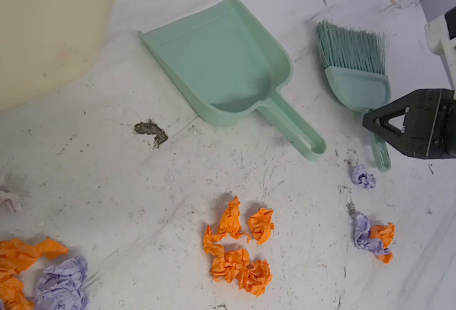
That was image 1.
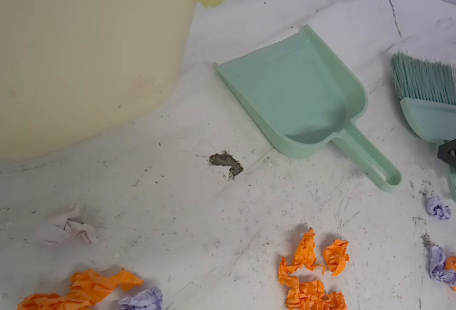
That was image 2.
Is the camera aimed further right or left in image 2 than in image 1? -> left
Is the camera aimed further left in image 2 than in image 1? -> yes
